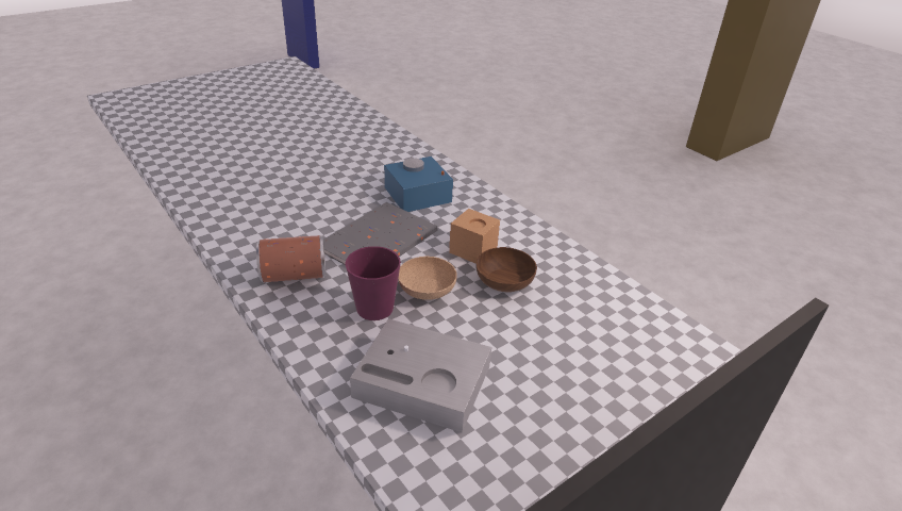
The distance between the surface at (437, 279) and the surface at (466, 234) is 9.9 cm.
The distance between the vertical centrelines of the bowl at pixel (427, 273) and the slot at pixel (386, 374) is 24.3 cm.
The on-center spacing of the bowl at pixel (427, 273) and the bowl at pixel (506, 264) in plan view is 14.1 cm.
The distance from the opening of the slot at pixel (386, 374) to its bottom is 1.1 cm.
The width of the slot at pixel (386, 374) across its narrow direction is 1.8 cm.
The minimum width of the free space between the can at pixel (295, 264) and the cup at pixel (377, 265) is 7.1 cm.
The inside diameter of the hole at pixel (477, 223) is 3.2 cm.
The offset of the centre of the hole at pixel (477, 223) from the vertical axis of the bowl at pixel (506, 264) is 9.7 cm.
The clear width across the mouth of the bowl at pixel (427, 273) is 9.8 cm.
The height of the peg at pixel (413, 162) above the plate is 1.0 cm.
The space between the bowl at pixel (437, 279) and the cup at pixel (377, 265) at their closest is 1.5 cm.
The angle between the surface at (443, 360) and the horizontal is 0°.
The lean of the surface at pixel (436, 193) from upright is 0°.
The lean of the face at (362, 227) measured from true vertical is 90°.
